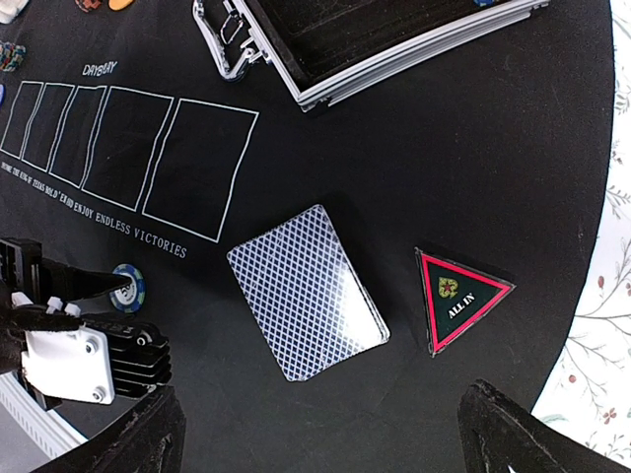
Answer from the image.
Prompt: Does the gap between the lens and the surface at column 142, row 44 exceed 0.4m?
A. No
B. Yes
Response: A. No

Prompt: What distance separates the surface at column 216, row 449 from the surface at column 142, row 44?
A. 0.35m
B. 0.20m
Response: A. 0.35m

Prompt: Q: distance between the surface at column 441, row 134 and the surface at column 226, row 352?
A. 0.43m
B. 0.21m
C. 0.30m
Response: B. 0.21m

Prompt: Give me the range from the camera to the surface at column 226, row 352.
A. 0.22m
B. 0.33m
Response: A. 0.22m

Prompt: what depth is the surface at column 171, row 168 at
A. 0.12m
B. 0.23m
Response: B. 0.23m

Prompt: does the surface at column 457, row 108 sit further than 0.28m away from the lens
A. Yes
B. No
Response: B. No

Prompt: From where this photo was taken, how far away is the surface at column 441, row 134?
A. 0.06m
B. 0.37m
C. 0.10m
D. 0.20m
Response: D. 0.20m

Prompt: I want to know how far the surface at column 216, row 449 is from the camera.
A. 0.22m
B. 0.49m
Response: A. 0.22m

